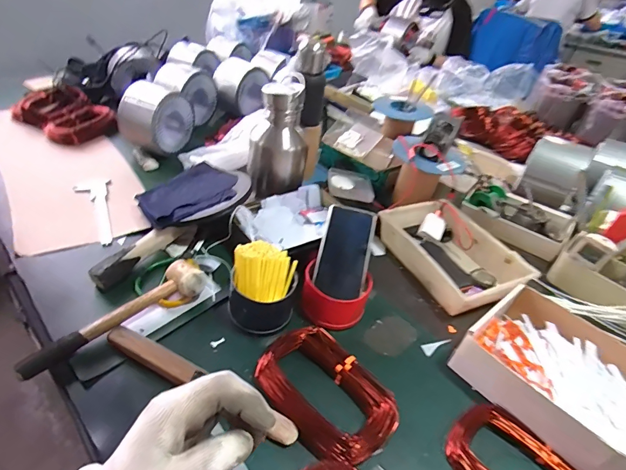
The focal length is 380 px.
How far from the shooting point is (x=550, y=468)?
0.474 m

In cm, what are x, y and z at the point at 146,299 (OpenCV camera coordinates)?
(-24.6, 9.5, 53.7)

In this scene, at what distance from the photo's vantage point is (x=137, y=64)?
1.089 metres

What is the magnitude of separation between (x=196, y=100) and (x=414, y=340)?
81.9cm

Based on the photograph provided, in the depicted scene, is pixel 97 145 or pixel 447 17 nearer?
pixel 97 145

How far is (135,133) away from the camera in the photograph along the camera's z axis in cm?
94.5

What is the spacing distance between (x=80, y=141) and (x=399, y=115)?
2.783ft

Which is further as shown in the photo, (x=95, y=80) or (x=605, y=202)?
(x=95, y=80)

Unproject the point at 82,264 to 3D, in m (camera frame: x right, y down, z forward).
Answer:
(-0.412, 0.053, 0.641)

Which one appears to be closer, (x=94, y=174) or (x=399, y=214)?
(x=399, y=214)

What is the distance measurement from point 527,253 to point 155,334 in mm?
745

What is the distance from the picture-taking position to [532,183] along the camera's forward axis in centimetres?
94.1

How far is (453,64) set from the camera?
4.941ft

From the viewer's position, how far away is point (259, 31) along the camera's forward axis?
1401 mm

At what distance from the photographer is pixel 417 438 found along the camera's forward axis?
1.613 feet

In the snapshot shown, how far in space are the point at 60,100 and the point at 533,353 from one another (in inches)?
50.19

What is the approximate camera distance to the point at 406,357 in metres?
0.585

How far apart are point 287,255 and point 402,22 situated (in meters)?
1.640

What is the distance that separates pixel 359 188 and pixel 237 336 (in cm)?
44.9

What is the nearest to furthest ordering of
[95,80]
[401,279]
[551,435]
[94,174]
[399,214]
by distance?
1. [551,435]
2. [401,279]
3. [399,214]
4. [94,174]
5. [95,80]

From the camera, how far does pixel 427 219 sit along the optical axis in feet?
2.648

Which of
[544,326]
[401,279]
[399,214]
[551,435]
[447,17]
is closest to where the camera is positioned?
[551,435]

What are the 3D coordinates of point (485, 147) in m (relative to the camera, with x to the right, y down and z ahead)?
(0.526, -0.269, 1.207)
